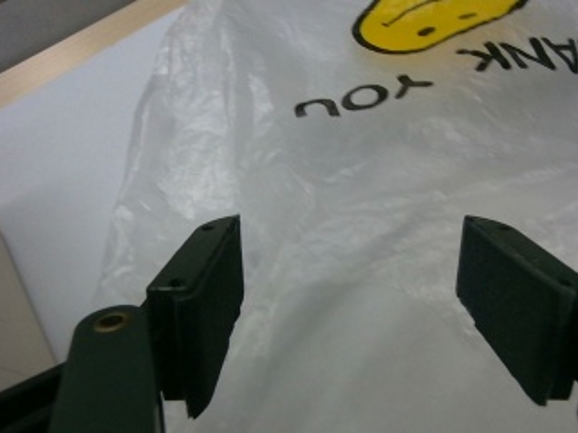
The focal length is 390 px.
I want to know how far the point at x=297, y=112 is from the point at x=134, y=222.
A. 118mm
B. 73mm
A
what's the real distance the point at x=156, y=304 to the point at x=271, y=305
A. 82mm
B. 118mm
B
Compute the depth of the point at x=506, y=331 in camera coordinates.
A. 22mm
B. 81mm
C. 42mm
B
